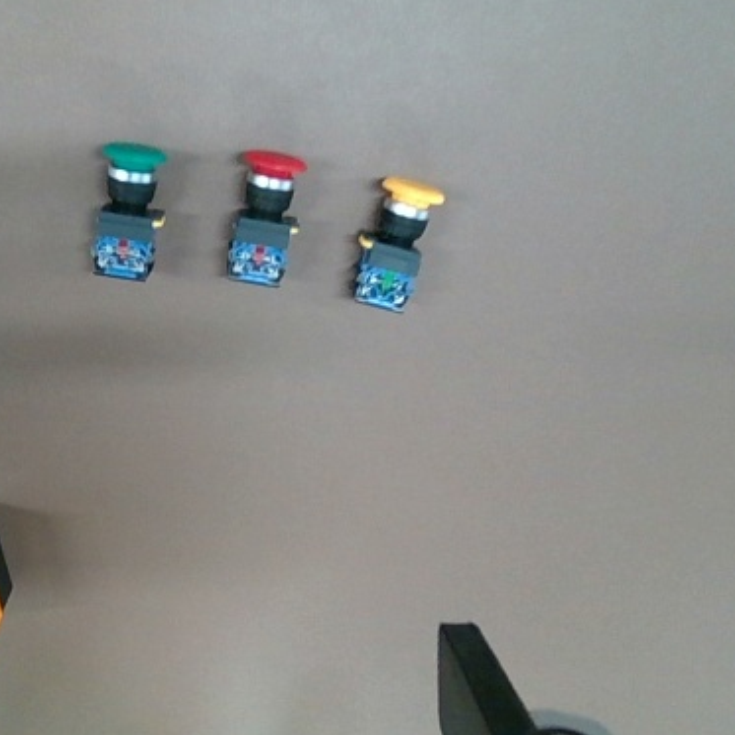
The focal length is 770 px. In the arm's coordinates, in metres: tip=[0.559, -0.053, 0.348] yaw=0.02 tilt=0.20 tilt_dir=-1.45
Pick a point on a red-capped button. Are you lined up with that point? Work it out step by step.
Red-capped button: at (267, 162)
Going straight down, the gripper lands at: (229, 284)
Offset right in the image ≈ 0.025 m
Offset up in the image ≈ 0.080 m
Image right, in the arm's axes = (cos(yaw), sin(yaw)) = (cos(0.02), sin(0.02)) = (1.000, 0.020)
Image up, in the arm's axes = (-sin(yaw), cos(yaw)) = (-0.020, 1.000)
Move = offset right × image right + offset up × image up = 0.025 × (1.000, 0.020) + 0.080 × (-0.020, 1.000) = (0.023, 0.081) m
Goal = tip + move = (0.559, -0.053) + (0.023, 0.081) = (0.582, 0.028) m
Distance to move = √(0.023² + 0.081²) = 0.084 m
Lined up (within 0.02 m)? 0.084 ≥ 0.02, so no
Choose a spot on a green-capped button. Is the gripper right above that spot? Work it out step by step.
Green-capped button: at (131, 156)
Going straight down, the gripper lands at: (229, 284)
Offset right in the image ≈ -0.054 m
Offset up in the image ≈ 0.084 m
Image right, in the arm's axes = (cos(yaw), sin(yaw)) = (cos(0.02), sin(0.02)) = (1.000, 0.020)
Image up, in the arm's axes = (-sin(yaw), cos(yaw)) = (-0.020, 1.000)
Move = offset right × image right + offset up × image up = -0.054 × (1.000, 0.020) + 0.084 × (-0.020, 1.000) = (-0.056, 0.083) m
Goal = tip + move = (0.559, -0.053) + (-0.056, 0.083) = (0.503, 0.030) m
Distance to move = √((-0.056)² + 0.083²) = 0.100 m
Lined up (within 0.02 m)? 0.100 ≥ 0.02, so no
